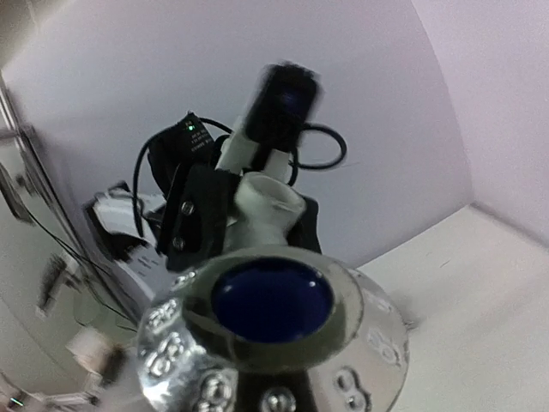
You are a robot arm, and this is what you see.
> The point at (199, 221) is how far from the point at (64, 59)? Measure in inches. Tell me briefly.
About 28.4 inches.
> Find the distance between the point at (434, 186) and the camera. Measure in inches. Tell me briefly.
It's roughly 28.3 inches from the lens.
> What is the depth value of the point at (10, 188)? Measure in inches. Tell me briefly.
It's 22.4 inches away.
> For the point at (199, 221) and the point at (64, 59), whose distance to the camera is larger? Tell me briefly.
the point at (64, 59)
